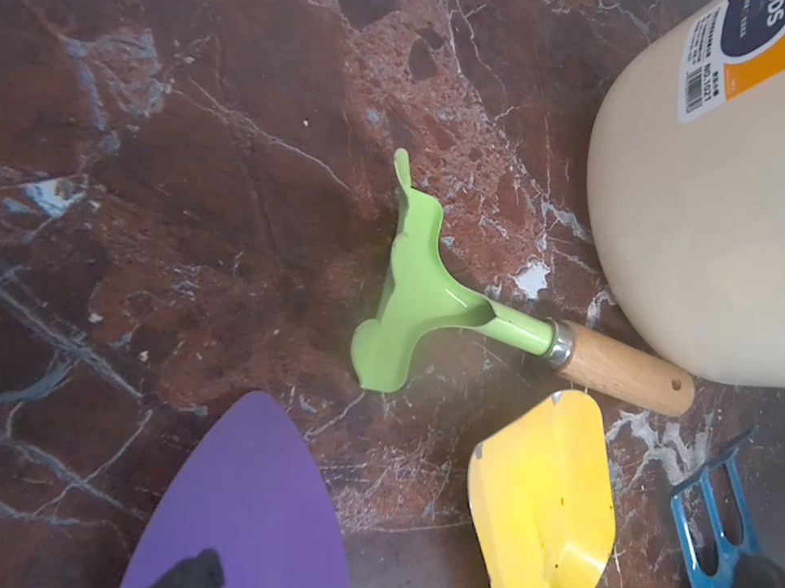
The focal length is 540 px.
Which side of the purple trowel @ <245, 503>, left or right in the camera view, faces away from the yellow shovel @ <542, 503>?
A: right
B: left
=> B
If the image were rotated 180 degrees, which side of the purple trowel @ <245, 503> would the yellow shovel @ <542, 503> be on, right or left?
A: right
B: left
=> B
